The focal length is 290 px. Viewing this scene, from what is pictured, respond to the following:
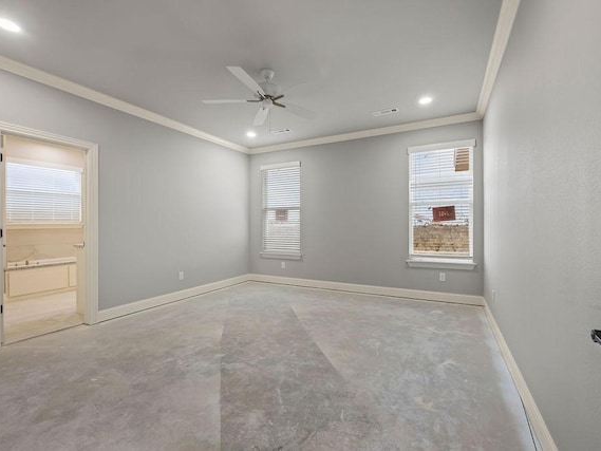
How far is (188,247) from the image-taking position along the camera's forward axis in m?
4.91

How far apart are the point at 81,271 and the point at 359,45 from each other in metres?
4.03

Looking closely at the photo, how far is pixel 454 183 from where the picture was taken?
4.28 m

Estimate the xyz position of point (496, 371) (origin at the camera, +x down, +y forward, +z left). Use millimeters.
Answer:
(1167, 2276, -1577)

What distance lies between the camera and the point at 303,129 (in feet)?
16.1

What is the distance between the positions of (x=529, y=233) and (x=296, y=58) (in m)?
2.47

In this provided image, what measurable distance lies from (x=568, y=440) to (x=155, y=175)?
15.8ft

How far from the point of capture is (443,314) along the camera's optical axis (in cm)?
372

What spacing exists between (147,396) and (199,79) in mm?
3034

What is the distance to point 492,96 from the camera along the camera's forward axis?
311cm

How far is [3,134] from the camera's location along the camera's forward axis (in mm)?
3026

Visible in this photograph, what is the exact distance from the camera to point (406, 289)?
4.59 meters

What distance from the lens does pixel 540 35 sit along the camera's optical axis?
1558 millimetres

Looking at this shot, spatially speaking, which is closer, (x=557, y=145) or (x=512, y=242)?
(x=557, y=145)

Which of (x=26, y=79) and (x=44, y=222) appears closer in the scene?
(x=26, y=79)

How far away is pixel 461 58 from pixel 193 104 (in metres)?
3.18

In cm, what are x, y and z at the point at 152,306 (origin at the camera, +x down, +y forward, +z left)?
(116, 430, 209)

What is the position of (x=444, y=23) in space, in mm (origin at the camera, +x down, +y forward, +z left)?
(-1622, 2308, -1159)

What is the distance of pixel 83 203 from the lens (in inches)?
144

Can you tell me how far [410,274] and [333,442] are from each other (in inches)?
133

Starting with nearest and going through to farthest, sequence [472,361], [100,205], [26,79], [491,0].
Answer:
1. [491,0]
2. [472,361]
3. [26,79]
4. [100,205]

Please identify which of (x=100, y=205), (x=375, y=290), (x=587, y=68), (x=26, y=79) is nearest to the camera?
(x=587, y=68)

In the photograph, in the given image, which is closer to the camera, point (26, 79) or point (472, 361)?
point (472, 361)
